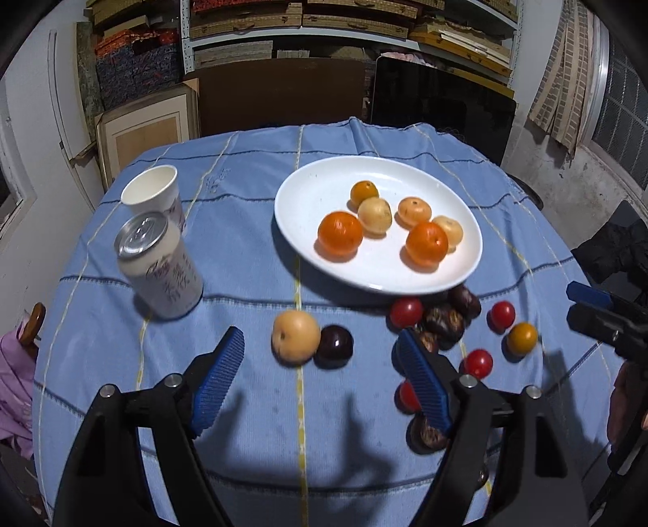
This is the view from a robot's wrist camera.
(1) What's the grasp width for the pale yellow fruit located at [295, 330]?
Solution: 3.7 cm
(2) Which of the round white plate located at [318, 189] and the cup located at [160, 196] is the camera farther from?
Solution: the round white plate
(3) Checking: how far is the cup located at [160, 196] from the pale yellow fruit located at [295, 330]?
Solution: 19.0 cm
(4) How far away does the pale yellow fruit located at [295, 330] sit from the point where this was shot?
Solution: 17.9 cm
